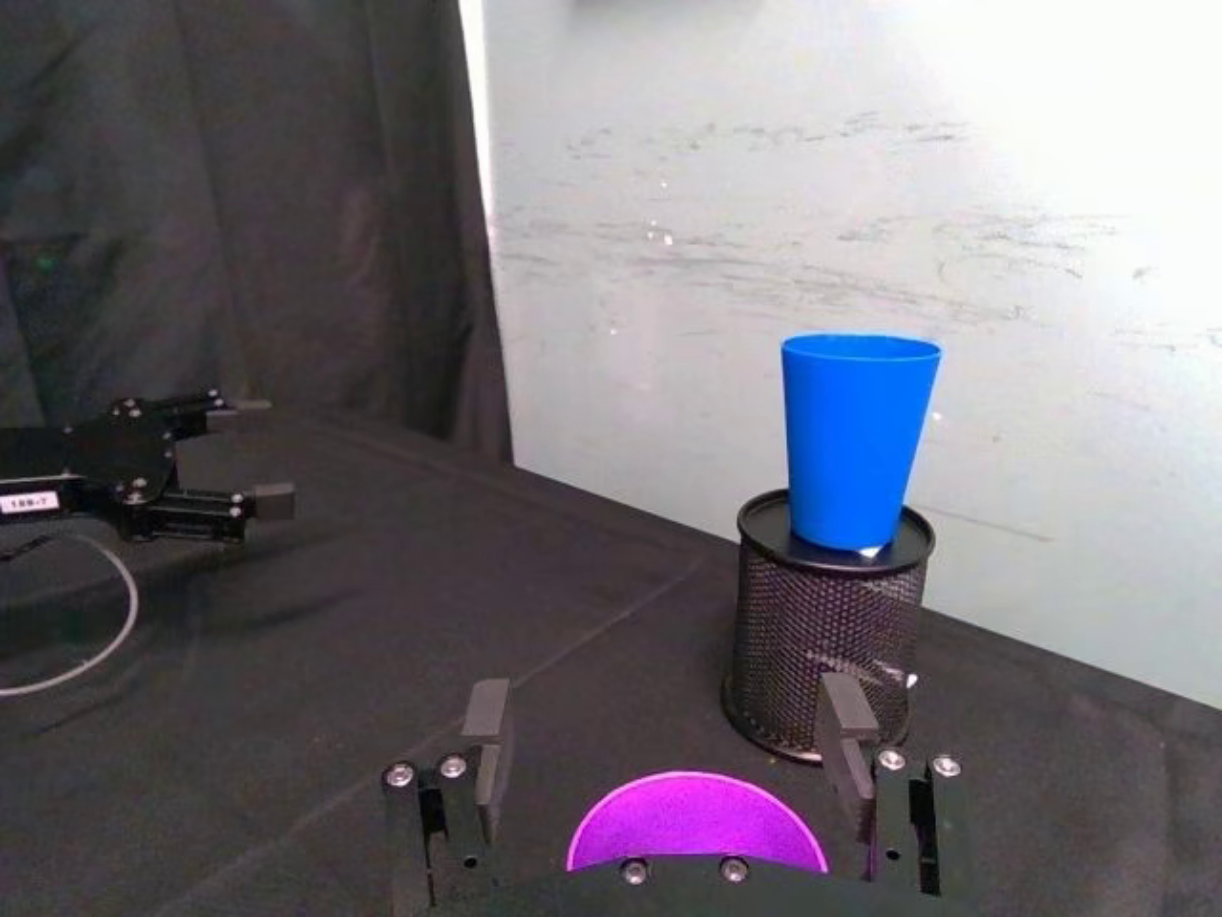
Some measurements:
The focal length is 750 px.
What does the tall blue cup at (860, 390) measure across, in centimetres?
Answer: 5.1 cm.
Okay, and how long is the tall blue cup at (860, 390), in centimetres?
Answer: 9.5 cm.
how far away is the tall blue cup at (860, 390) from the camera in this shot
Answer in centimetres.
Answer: 28.5 cm.
